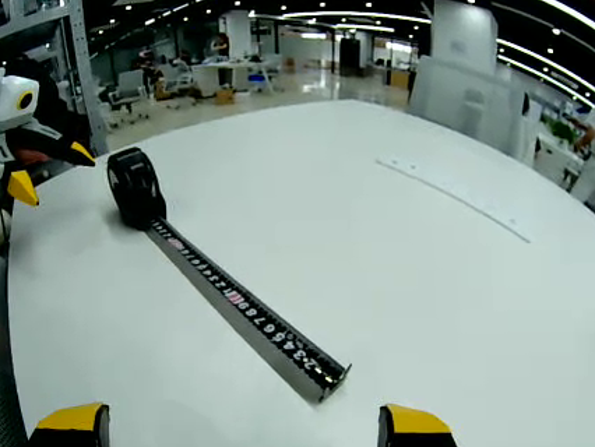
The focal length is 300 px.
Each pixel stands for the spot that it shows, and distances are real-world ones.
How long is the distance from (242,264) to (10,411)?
10.00 inches

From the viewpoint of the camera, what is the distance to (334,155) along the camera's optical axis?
498 millimetres

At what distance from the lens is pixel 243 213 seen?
1.113 feet

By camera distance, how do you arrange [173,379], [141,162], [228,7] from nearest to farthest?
1. [173,379]
2. [141,162]
3. [228,7]

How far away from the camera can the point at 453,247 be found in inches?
11.39

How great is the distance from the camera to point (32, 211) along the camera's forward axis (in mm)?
361

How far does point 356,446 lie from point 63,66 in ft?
5.758

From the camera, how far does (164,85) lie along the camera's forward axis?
14.615ft

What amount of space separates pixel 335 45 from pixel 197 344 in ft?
21.485

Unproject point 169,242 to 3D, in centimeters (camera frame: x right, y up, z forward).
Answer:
(-12.8, -1.7, 27.8)

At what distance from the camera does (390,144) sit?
1.867 feet

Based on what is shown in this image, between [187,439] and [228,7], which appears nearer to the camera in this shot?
[187,439]

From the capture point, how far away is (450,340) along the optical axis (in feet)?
0.641

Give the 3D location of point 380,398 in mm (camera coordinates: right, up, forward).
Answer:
(57, -106, 157)

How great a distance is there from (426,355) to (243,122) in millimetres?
664

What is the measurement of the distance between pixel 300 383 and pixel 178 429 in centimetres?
8.0

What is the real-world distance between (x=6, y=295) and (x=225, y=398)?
0.303 m

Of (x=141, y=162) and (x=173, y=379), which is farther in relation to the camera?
(x=141, y=162)

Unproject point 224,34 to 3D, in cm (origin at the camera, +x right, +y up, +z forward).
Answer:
(-128.0, 395.0, 506.7)

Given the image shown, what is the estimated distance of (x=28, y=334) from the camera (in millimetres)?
167

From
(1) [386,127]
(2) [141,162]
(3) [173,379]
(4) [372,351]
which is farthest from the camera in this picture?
(1) [386,127]

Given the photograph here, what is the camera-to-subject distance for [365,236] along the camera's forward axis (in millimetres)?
298

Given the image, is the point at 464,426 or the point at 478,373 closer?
the point at 464,426
